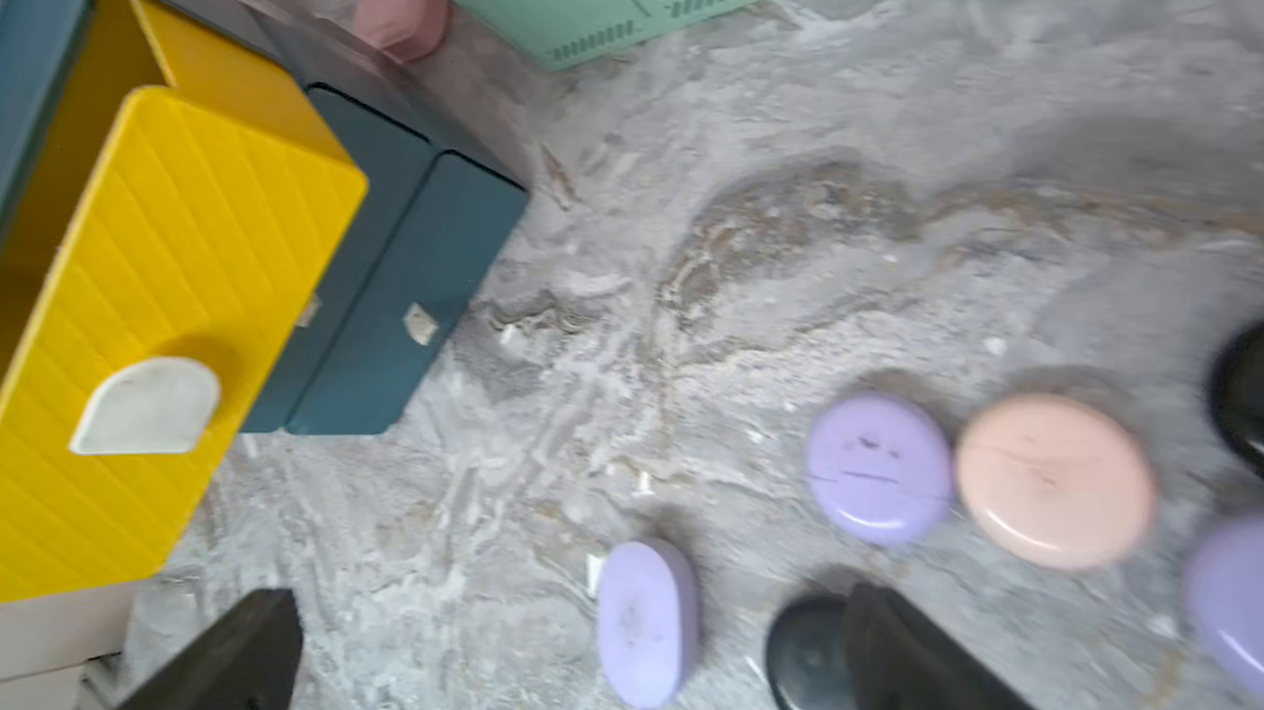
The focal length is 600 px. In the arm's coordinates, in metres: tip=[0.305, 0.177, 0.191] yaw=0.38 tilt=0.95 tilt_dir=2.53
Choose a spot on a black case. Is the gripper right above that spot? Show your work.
Black case: pixel (812, 678)
Where the gripper would land: (847, 536)
Offset right in the image ≈ -0.016 m
Offset up in the image ≈ -0.044 m
Image right, in the arm's axes = (cos(yaw), sin(yaw)) = (cos(0.38), sin(0.38)) = (0.929, 0.371)
Image up, in the arm's axes = (-sin(yaw), cos(yaw)) = (-0.371, 0.929)
Move = offset right * image right + offset up * image up = -0.016 * (0.929, 0.371) + (-0.044) * (-0.371, 0.929) = (0.001, -0.047) m
Goal = tip + move = (0.305, 0.177) + (0.001, -0.047) = (0.306, 0.130) m
Distance to move = sqrt(0.001^2 + (-0.047)^2) = 0.047 m
Lined up (within 0.02 m)? 0.047 >= 0.02, so no
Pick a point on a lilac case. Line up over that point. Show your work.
Lilac case: pixel (650, 623)
Where the gripper would land: (847, 536)
Offset right in the image ≈ -0.077 m
Offset up in the image ≈ -0.035 m
Image right, in the arm's axes = (cos(yaw), sin(yaw)) = (cos(0.38), sin(0.38)) = (0.929, 0.371)
Image up, in the arm's axes = (-sin(yaw), cos(yaw)) = (-0.371, 0.929)
Move = offset right * image right + offset up * image up = -0.077 * (0.929, 0.371) + (-0.035) * (-0.371, 0.929) = (-0.059, -0.061) m
Goal = tip + move = (0.305, 0.177) + (-0.059, -0.061) = (0.246, 0.116) m
Distance to move = sqrt((-0.059)^2 + (-0.061)^2) = 0.085 m
Lined up to begin with (within 0.02 m)? 0.085 >= 0.02, so no
